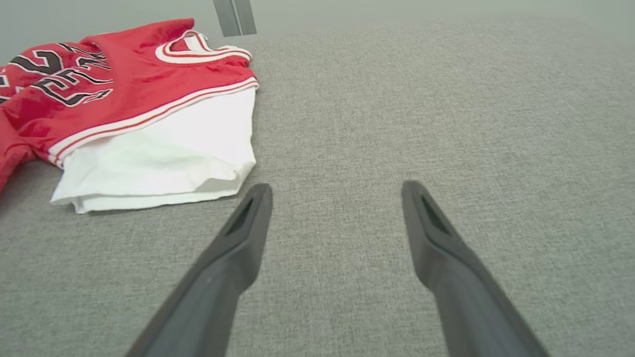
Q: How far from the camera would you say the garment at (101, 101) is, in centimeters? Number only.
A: 28.1
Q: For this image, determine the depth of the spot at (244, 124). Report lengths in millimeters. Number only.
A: 240
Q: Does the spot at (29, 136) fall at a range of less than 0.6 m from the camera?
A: yep
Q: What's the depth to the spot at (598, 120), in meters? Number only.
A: 0.232
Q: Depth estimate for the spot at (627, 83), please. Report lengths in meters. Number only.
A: 0.266
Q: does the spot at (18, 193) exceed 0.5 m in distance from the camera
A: nope
